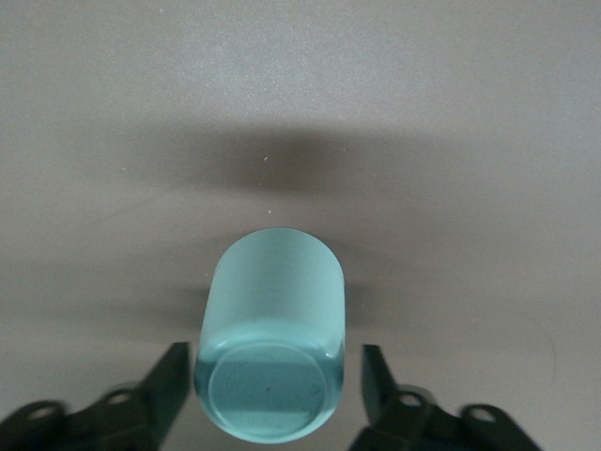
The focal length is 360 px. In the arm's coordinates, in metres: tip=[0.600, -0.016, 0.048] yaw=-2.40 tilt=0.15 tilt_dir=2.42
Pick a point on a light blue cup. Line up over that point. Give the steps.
Light blue cup: pixel (268, 371)
Where the gripper would land: (278, 359)
Gap right in the picture ≈ -0.003 m
Gap up in the picture ≈ 0.016 m (measured parallel to the ground, though from here the point appears below the landing spot)
Picture right, in the arm's axes = (cos(yaw), sin(yaw)) = (cos(-2.40), sin(-2.40)) = (-0.737, -0.675)
Picture up, in the arm's axes = (-sin(yaw), cos(yaw)) = (0.675, -0.737)
Move = gap right × picture right + gap up × picture up = -0.003 × (-0.737, -0.675) + 0.016 × (0.675, -0.737) = (0.013, -0.010) m
Goal = tip + move = (0.600, -0.016) + (0.013, -0.010) = (0.613, -0.026) m
Length of the move = √(0.013² + (-0.010)²) = 0.016 m
Lined up before moving (within 0.02 m)? 0.016 < 0.02, so yes
